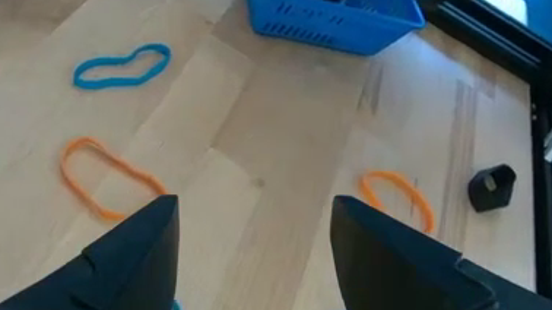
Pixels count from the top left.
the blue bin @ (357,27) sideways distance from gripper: right 11.4 centimeters
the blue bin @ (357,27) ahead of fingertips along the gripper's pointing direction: 31.6 centimeters
